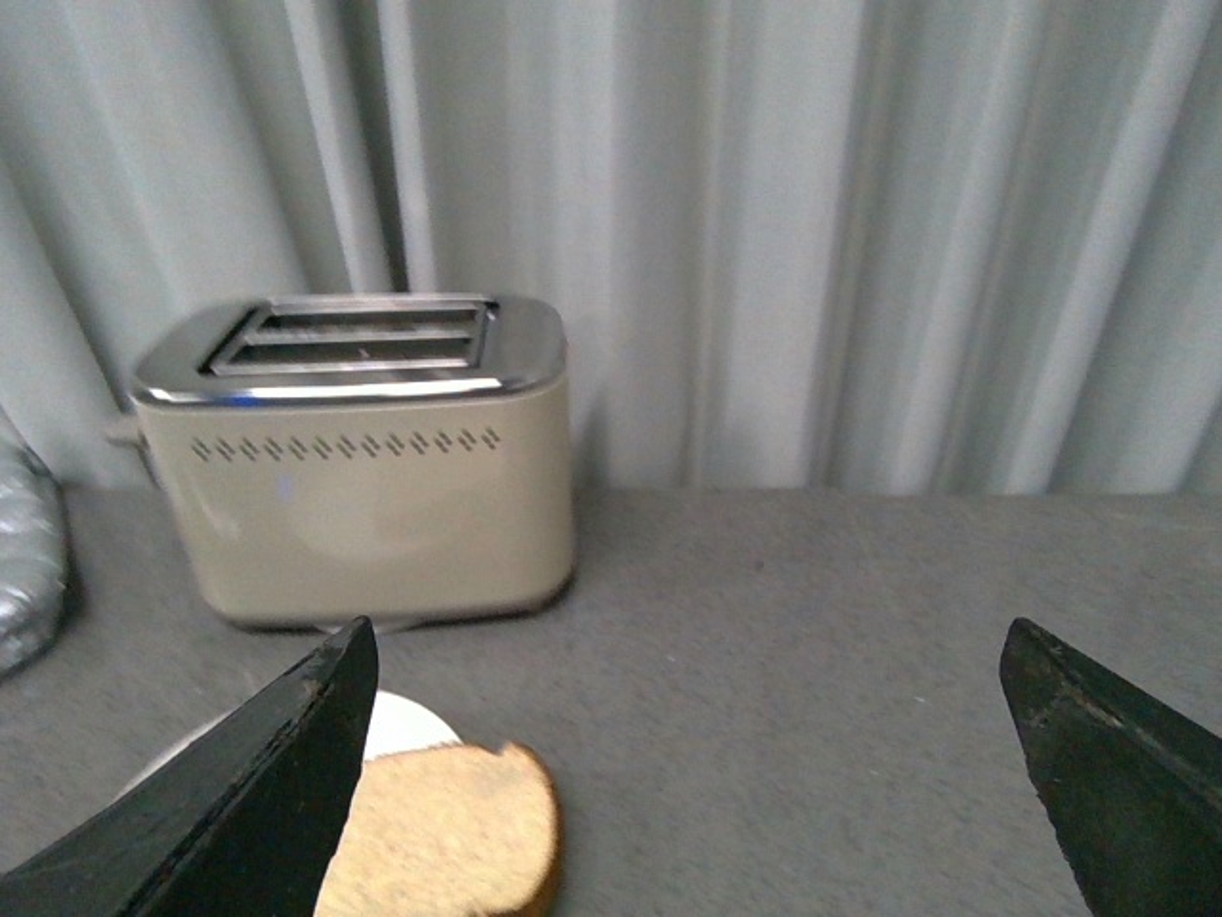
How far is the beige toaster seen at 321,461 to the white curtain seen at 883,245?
About 44.6 centimeters

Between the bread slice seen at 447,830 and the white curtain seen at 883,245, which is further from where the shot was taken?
The white curtain

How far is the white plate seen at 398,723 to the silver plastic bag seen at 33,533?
About 32.3 centimeters

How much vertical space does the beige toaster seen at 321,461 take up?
About 18.3 centimeters

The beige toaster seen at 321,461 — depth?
About 42.4 centimeters

